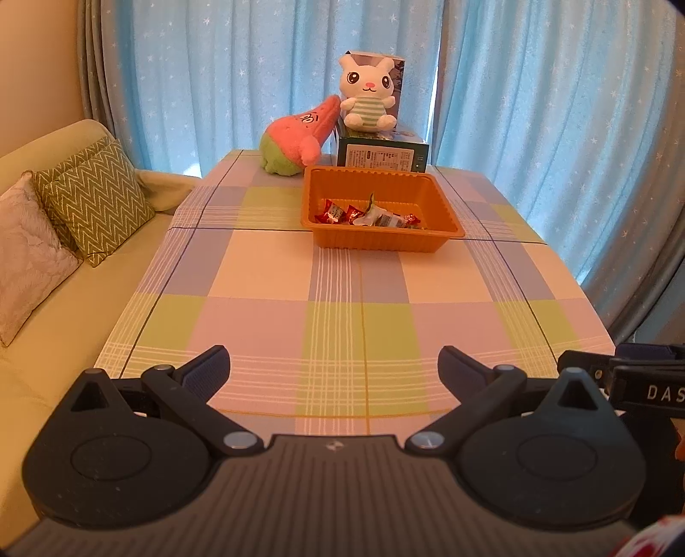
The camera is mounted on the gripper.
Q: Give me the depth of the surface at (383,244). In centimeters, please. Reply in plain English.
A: Looking through the camera, the surface at (383,244) is about 52.9 centimeters away.
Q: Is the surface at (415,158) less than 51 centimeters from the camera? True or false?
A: false
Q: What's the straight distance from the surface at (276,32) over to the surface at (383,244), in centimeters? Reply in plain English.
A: The straight-line distance between the surface at (276,32) and the surface at (383,244) is 79.5 centimeters.
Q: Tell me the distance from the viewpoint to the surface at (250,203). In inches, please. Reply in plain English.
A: From the viewpoint of this photo, the surface at (250,203) is 25.1 inches away.
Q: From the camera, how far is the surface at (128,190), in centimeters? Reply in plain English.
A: From the lens, the surface at (128,190) is about 102.1 centimeters away.
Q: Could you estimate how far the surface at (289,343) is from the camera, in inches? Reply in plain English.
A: The estimated depth of the surface at (289,343) from the camera is 15.2 inches.
